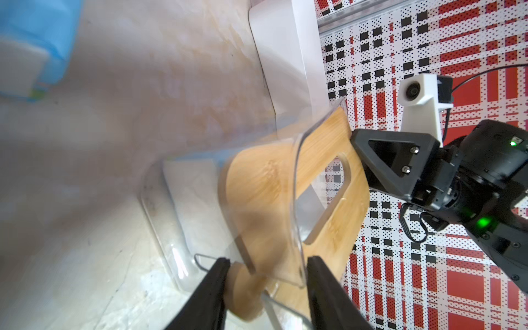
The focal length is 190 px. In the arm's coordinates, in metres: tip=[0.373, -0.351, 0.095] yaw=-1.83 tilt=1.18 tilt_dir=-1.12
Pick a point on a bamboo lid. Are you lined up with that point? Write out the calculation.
Bamboo lid: pixel (319, 142)
Going straight down, the gripper lands at: (267, 268)
Error right in the image ≈ 0.051 m
Error up in the image ≈ 0.073 m
Image right, in the arm's axes = (cos(yaw), sin(yaw)) = (cos(-1.83), sin(-1.83)) = (-0.256, -0.967)
Image up, in the arm's axes = (-sin(yaw), cos(yaw)) = (0.967, -0.256)
Move = error right * image right + error up * image up = 0.051 * (-0.256, -0.967) + 0.073 * (0.967, -0.256) = (0.058, -0.068) m
Goal = tip + move = (0.373, -0.351) + (0.058, -0.068) = (0.431, -0.419) m
Distance to move = sqrt(0.058^2 + (-0.068)^2) = 0.089 m
Lined up (within 0.02 m)? 0.089 >= 0.02, so no
